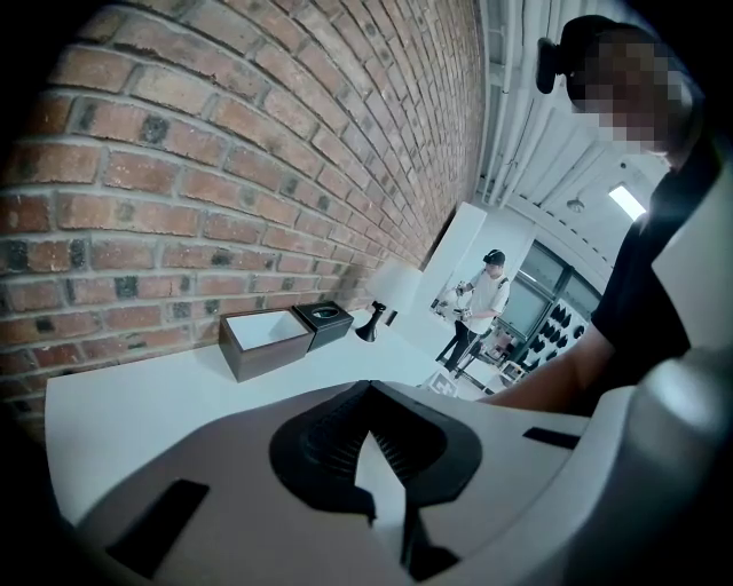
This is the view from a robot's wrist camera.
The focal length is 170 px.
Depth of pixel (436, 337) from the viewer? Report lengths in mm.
1662

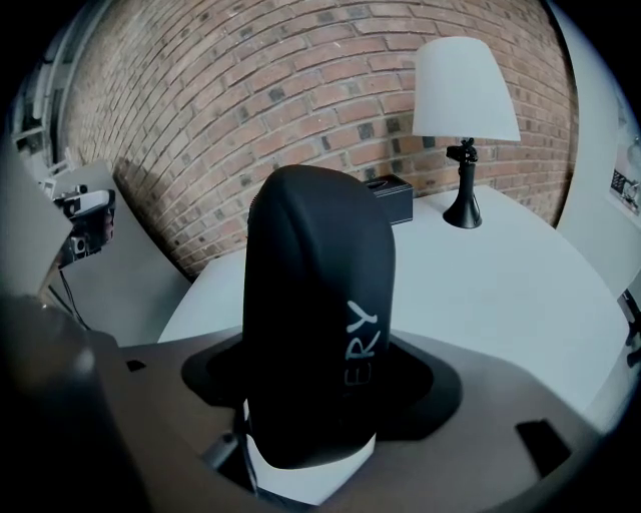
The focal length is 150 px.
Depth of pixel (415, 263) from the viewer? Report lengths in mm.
262

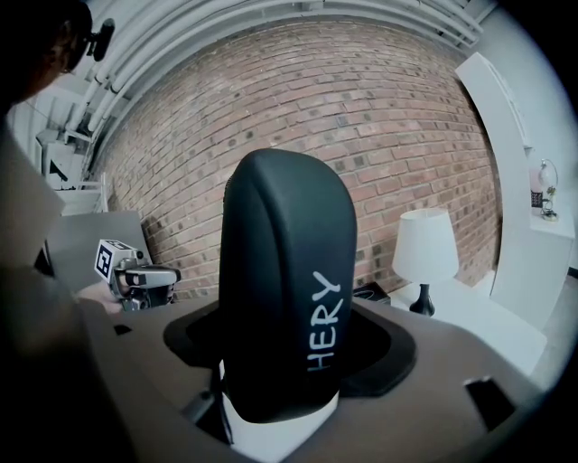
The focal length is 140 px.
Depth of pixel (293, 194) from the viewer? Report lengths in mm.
73

